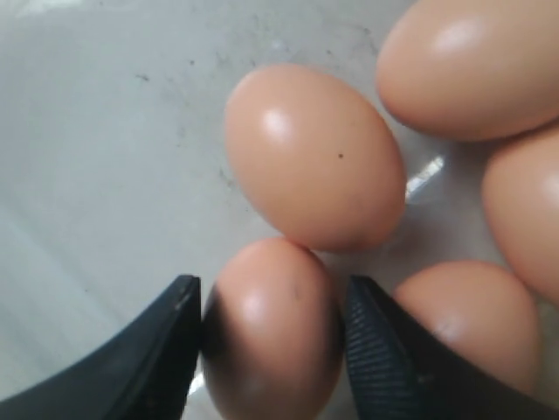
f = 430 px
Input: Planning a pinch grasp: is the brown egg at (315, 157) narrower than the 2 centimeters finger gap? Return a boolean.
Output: False
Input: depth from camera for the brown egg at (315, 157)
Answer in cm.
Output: 9.8 centimeters
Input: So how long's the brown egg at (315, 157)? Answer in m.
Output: 0.054 meters
